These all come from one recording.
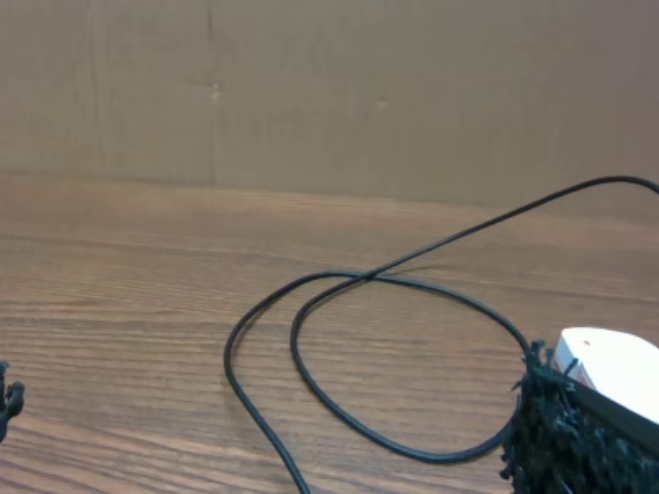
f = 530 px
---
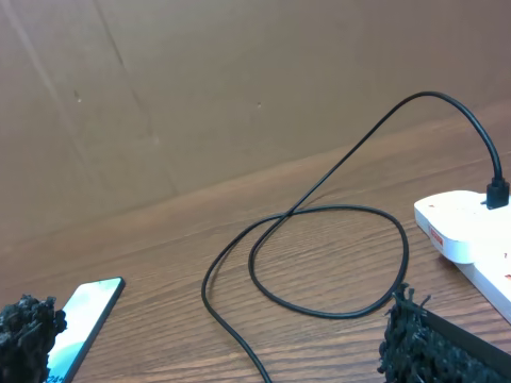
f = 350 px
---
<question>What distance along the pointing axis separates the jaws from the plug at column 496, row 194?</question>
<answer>17.1cm forward.</answer>
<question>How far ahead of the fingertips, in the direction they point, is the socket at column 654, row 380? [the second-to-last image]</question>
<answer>Around 14.5cm to go.</answer>
